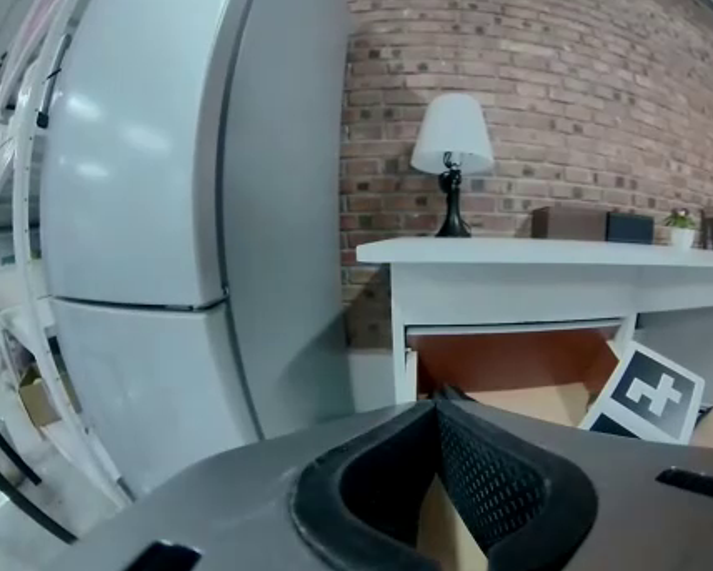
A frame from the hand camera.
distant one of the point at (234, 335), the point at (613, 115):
point at (613, 115)
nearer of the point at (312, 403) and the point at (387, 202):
point at (312, 403)
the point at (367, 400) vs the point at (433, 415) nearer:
point at (433, 415)
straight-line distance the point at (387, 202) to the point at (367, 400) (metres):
0.721
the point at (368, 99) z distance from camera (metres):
0.706
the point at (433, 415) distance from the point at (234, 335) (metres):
0.293
